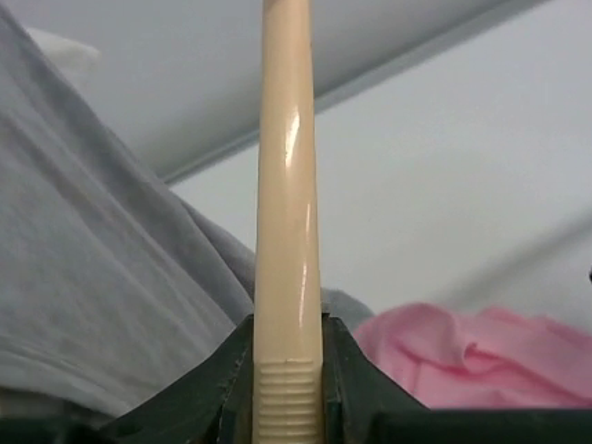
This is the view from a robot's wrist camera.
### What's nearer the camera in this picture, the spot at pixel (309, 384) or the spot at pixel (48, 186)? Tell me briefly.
the spot at pixel (309, 384)

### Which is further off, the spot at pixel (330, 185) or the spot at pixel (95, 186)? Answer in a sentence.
That's the spot at pixel (330, 185).

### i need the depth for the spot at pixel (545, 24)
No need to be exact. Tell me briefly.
30 in, roughly.

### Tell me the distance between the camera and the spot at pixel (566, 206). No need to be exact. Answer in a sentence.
The depth is 24 in.

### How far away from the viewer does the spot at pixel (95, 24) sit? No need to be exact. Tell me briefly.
Close to 25 in.

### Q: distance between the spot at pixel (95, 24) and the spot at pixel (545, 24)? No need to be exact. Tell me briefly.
Straight line: 24 in.

